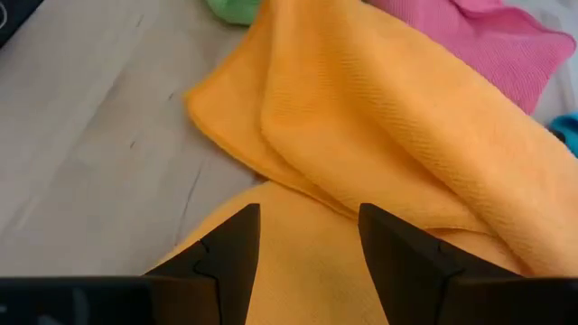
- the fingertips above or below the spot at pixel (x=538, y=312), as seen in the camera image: Above
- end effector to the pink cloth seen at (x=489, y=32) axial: 17.8cm
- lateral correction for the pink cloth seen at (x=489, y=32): Right 16.3cm
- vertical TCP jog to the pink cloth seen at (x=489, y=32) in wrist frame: Up 7.4cm
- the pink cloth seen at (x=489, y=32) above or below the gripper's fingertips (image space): Above
